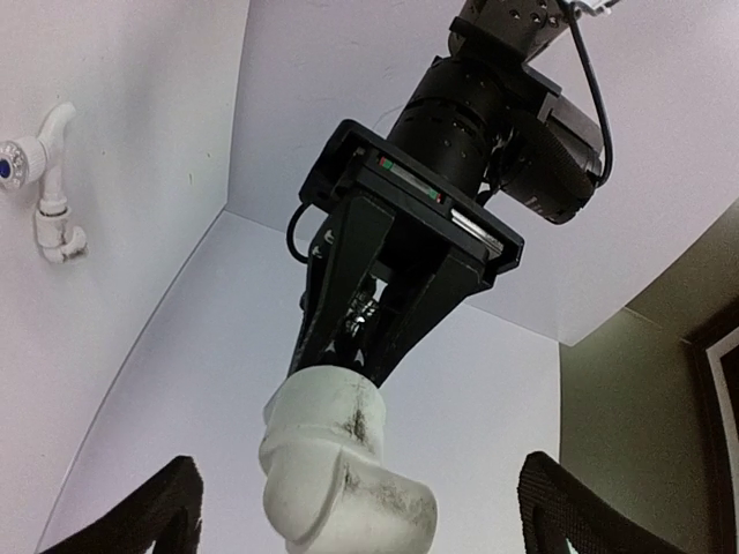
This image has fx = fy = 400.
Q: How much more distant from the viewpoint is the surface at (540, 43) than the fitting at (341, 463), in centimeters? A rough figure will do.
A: About 10 centimetres
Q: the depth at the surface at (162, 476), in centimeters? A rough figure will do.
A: About 8 centimetres
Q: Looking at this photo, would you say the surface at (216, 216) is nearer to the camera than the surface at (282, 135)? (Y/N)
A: N
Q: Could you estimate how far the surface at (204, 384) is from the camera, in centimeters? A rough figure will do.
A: About 66 centimetres
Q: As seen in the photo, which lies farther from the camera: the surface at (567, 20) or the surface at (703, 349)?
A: The surface at (703, 349)
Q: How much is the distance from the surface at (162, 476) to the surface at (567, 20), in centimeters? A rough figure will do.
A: About 29 centimetres
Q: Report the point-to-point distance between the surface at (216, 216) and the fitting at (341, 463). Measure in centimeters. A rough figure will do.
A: About 84 centimetres
